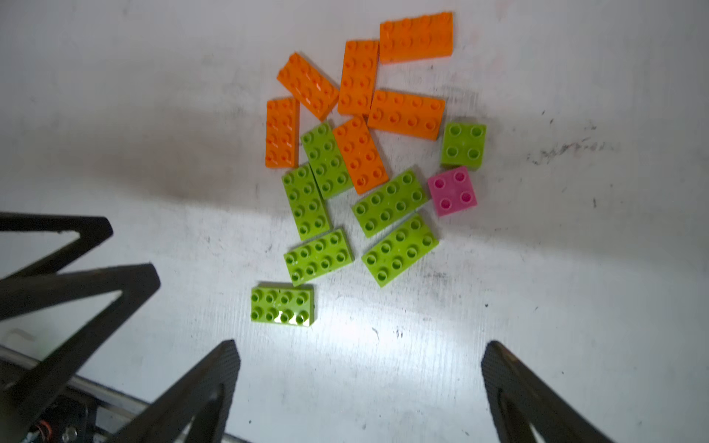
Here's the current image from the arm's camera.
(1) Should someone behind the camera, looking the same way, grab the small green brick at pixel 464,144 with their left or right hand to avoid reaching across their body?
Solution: right
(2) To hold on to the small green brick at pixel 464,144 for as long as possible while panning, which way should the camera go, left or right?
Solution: right
